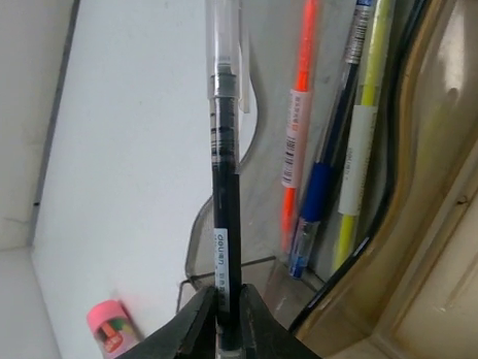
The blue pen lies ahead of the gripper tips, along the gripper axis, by 6.3 cm.
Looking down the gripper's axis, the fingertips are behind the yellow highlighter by 8.2 cm.
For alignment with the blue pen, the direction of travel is right.
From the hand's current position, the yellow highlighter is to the right.
